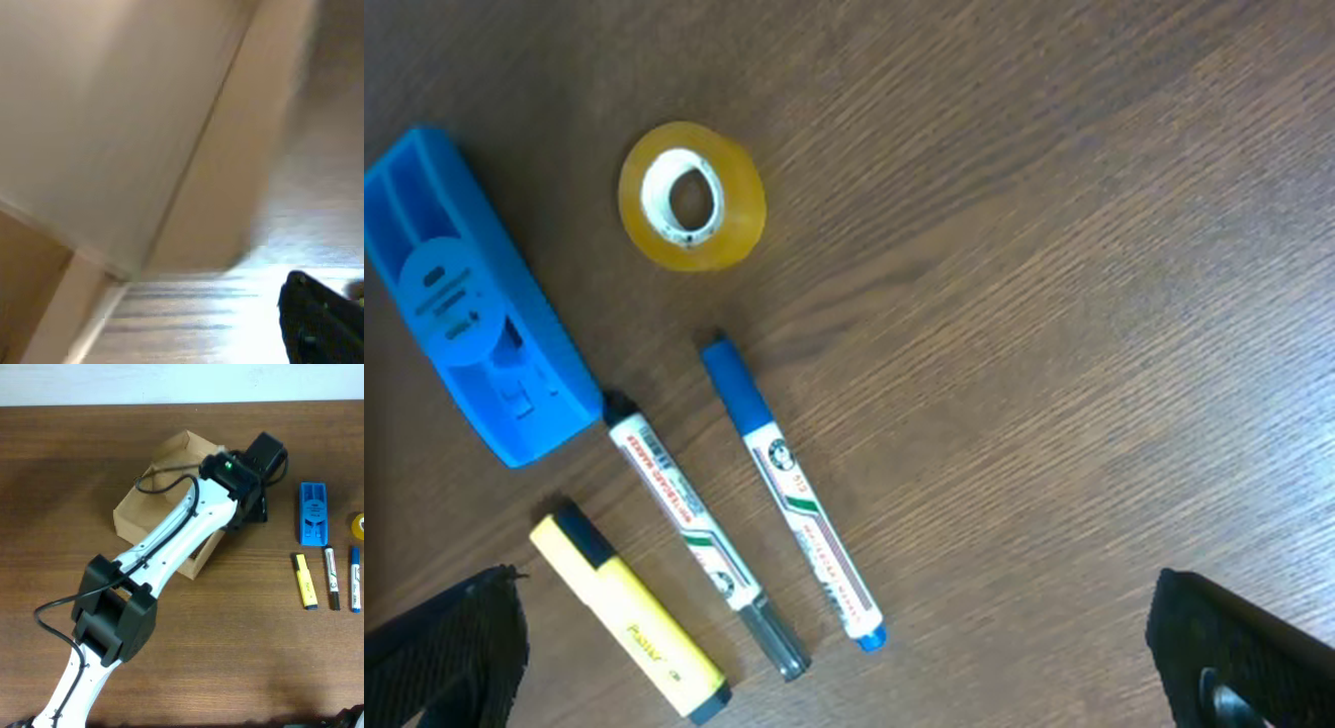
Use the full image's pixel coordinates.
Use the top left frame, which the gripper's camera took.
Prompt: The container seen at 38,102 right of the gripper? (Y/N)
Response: N

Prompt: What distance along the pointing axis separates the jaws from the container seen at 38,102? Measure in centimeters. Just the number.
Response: 10.5

